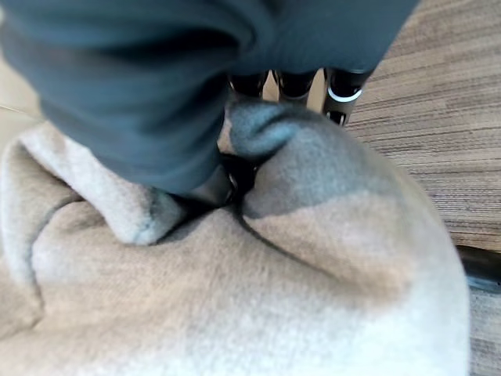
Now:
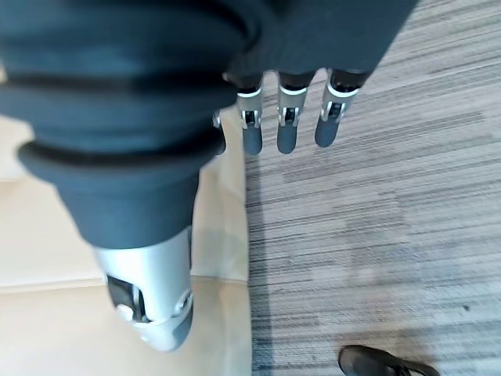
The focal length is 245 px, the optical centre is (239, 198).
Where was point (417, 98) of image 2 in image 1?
out of view
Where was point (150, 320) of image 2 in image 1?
on the gripper
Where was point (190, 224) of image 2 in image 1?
on the gripper
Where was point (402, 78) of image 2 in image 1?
out of view
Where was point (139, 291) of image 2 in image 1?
moved
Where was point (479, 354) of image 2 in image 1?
out of view
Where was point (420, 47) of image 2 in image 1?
out of view
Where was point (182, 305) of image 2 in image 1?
on the gripper
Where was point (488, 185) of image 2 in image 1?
out of view
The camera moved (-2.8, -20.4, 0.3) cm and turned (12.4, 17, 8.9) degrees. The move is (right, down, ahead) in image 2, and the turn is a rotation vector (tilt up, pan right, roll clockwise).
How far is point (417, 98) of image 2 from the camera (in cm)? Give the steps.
In image 1: out of view, so can't triangulate
Depth by eye: about 66.0 cm
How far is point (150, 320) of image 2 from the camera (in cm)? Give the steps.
In image 1: it moves with the camera, so can't triangulate
Depth by eye: about 7.3 cm
